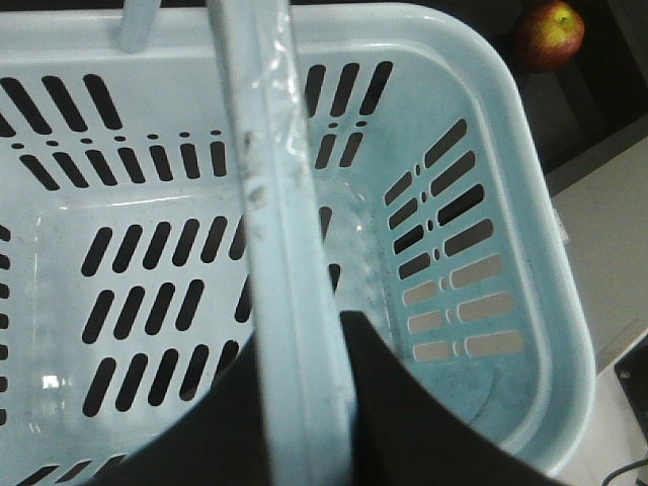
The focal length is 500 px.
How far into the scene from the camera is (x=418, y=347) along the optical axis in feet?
0.965

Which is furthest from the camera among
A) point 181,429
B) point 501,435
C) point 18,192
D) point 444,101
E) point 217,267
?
point 217,267

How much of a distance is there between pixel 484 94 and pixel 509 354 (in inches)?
4.46

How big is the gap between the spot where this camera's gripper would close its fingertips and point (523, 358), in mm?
125

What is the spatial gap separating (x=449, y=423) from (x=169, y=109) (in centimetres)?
20.8

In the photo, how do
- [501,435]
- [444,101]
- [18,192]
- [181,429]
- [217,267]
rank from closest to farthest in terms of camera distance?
1. [181,429]
2. [501,435]
3. [444,101]
4. [18,192]
5. [217,267]

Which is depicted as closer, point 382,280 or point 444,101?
point 444,101

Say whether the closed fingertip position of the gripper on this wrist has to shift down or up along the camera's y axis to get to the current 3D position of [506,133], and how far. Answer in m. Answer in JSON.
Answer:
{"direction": "up", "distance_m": 0.068}

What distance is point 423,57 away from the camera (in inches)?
8.79

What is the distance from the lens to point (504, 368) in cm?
21.8

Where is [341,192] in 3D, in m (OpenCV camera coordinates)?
(0.020, -0.020, 0.340)

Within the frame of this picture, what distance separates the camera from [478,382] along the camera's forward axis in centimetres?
23.4

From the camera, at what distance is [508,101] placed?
21.2cm

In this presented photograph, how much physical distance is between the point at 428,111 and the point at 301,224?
7.03 inches

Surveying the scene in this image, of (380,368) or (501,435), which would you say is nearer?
(380,368)

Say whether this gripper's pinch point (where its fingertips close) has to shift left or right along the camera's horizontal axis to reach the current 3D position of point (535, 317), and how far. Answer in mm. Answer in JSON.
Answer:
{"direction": "right", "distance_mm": 90}

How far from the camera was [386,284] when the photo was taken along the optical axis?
12.78 inches

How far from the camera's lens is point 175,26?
0.202 m

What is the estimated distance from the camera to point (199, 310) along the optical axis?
1.039ft

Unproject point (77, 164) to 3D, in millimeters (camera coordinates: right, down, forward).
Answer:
(-129, -32, 277)

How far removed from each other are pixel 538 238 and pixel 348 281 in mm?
147

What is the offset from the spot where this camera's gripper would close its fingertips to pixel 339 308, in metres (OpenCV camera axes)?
(0.018, 0.027, 0.211)

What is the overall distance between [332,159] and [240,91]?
22.9 cm

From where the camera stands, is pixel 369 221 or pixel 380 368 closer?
pixel 380 368

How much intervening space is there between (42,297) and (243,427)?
10.78 inches

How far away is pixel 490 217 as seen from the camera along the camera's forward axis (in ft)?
0.733

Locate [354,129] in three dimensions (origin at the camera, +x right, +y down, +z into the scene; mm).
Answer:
(24, -53, 284)
